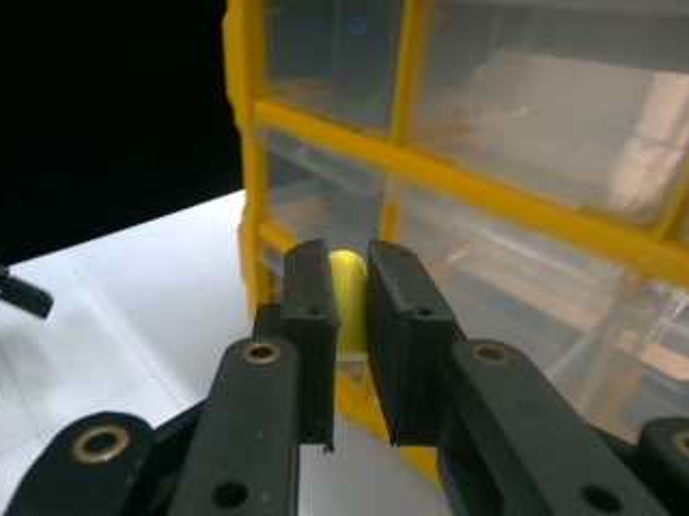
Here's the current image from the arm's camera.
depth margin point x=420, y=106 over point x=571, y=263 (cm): 3.2
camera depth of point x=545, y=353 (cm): 22.8
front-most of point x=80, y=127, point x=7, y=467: point x=7, y=467
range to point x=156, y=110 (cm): 110.9
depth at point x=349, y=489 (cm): 31.2
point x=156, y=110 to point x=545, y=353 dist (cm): 111.8
